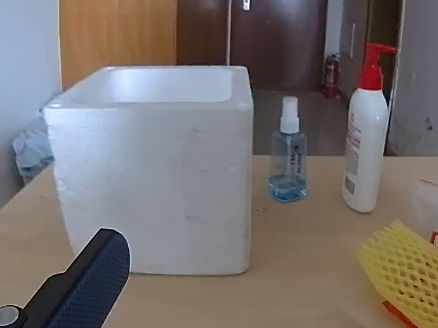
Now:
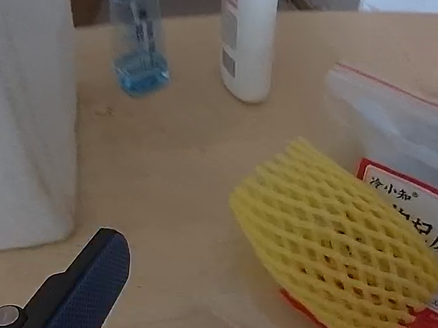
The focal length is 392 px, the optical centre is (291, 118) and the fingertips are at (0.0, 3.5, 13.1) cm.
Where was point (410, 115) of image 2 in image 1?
out of view
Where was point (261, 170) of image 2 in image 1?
[376, 233]
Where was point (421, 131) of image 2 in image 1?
out of view
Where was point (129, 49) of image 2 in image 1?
[279, 171]
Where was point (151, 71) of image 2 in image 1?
[294, 187]
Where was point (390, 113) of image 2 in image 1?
out of view
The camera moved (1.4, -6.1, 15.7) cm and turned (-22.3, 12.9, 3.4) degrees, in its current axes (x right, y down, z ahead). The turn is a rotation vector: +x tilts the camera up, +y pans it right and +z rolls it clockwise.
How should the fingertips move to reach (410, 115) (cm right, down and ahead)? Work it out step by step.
Same point in image 1: out of view, so can't triangulate
Depth by eye ~ 18.9 cm
Right of the camera ~ 5.9 cm
Down from the camera ~ -0.2 cm
Offset = (right, down, depth) - fingertips = (5.9, -0.2, 18.9) - (0.0, 3.5, 13.1) = (5.9, -3.7, 5.8) cm
Between the fingers? no
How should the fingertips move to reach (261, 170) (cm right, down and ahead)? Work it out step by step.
Same point in image 1: (376, 233)
Lens distortion: too large to triangulate
Depth by eye ~ 19.6 cm
Right of the camera = (x - centre x) * depth / focal length = (261 - 291) * 19.6 / 392 = -1.5 cm
Down from the camera = (y - centre y) * depth / focal length = (170 - 118) * 19.6 / 392 = 2.6 cm
Offset = (right, down, depth) - fingertips = (-1.5, 2.6, 19.6) - (0.0, 3.5, 13.1) = (-1.5, -0.9, 6.5) cm
Between the fingers? no
